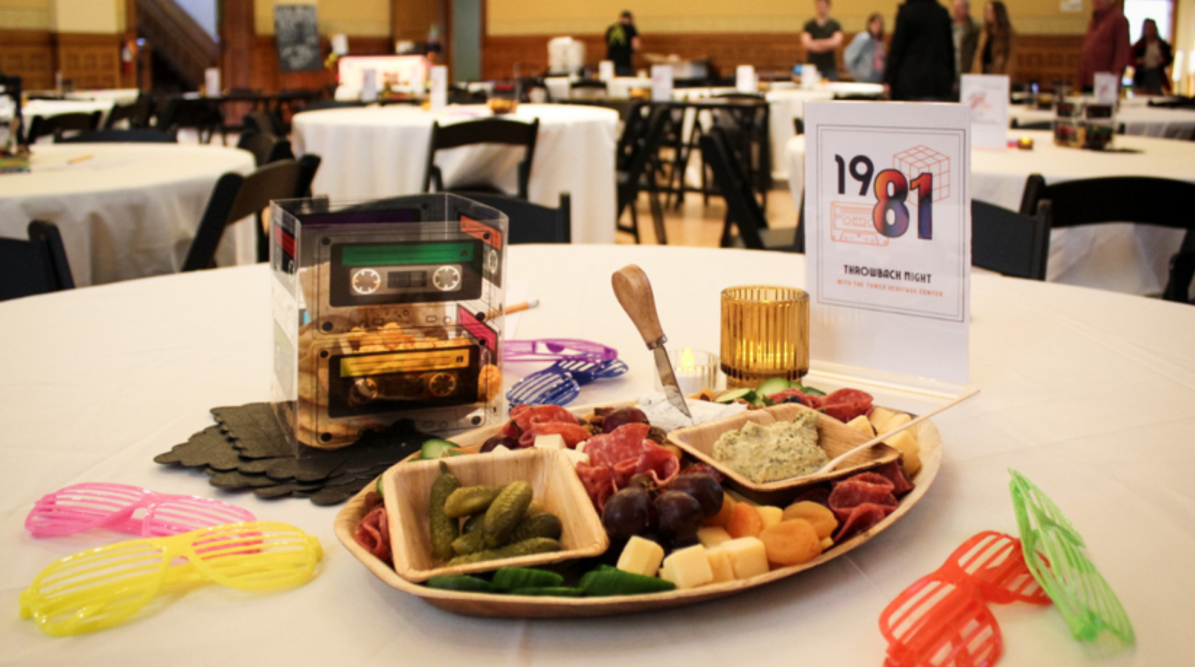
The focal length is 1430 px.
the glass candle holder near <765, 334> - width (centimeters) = 6.8
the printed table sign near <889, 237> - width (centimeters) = 12.8
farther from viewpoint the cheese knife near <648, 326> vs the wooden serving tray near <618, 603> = cheese knife
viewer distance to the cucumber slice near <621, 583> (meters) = 0.773
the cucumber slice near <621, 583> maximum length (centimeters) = 5.1
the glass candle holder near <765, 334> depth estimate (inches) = 43.5
